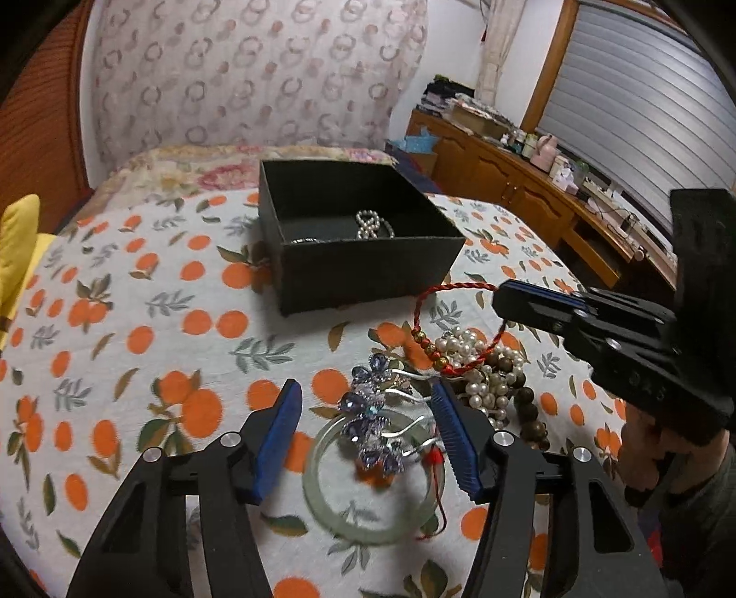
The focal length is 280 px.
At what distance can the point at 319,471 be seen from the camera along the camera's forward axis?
0.399 ft

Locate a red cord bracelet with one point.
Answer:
[435, 318]

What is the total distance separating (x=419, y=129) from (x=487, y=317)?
84.60 inches

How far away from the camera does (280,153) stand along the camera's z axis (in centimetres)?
107.4

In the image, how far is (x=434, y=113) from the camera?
5.594 feet

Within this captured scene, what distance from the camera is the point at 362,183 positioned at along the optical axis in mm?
257

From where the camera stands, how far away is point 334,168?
234mm

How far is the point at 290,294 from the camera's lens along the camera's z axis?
164mm

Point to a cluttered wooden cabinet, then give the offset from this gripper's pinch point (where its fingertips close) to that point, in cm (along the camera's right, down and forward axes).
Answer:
(529, 184), offset (83.9, -70.2, 105.2)

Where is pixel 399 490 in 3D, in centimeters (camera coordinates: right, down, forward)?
(1.6, 9.0, 12.3)

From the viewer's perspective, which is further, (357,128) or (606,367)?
(357,128)

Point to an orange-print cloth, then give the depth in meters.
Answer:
(138,322), 0.142 meters

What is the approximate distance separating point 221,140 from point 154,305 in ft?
6.457

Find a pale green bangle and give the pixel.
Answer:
(368, 515)

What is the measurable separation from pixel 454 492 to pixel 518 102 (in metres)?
2.268

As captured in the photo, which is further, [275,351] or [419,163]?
[419,163]

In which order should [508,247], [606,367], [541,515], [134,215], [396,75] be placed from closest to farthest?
[606,367], [541,515], [134,215], [508,247], [396,75]

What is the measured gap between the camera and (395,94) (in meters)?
1.633

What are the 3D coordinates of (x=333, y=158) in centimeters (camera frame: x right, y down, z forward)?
(-15.7, -70.7, 114.5)

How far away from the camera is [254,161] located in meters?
0.981

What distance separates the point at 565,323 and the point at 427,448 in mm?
97
